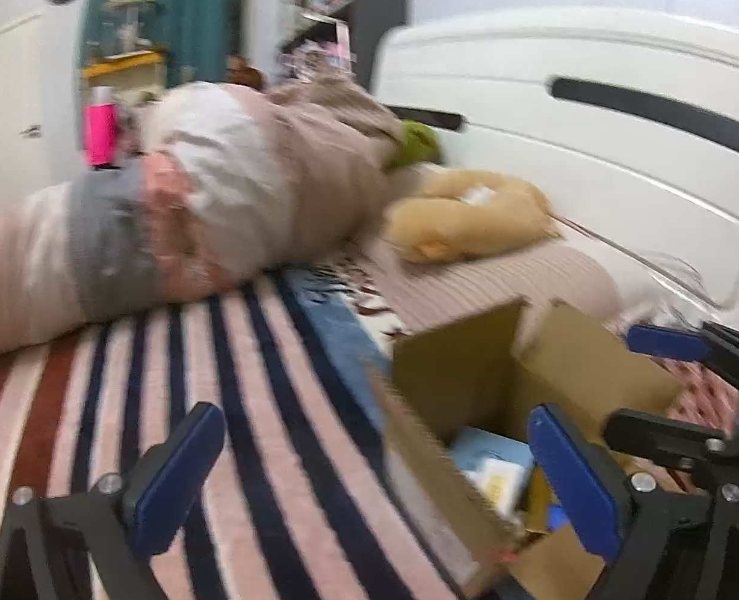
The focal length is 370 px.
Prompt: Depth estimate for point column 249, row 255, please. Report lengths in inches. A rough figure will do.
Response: ~24 inches

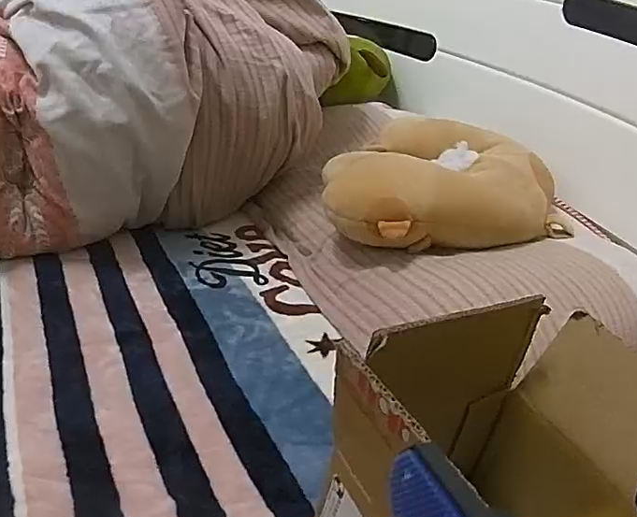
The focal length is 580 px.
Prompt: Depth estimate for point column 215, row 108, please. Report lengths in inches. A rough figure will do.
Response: ~25 inches

